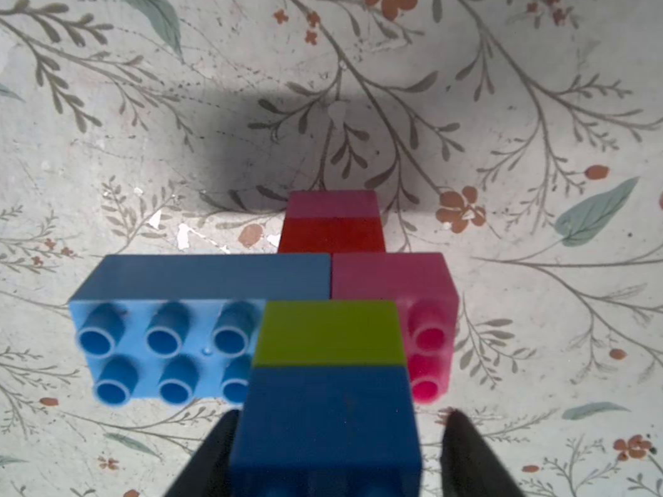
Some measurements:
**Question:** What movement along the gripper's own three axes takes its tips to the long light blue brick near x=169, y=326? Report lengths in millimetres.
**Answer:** left by 44, up by 17 and forward by 13

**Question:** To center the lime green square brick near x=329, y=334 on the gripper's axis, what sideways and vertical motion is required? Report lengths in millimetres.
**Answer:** left by 5 and up by 22

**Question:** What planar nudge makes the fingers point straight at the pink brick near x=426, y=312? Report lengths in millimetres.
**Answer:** right by 18 and up by 18

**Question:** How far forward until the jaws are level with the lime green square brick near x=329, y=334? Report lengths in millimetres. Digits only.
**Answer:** 6

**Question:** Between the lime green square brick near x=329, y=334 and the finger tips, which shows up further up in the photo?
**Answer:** the lime green square brick near x=329, y=334

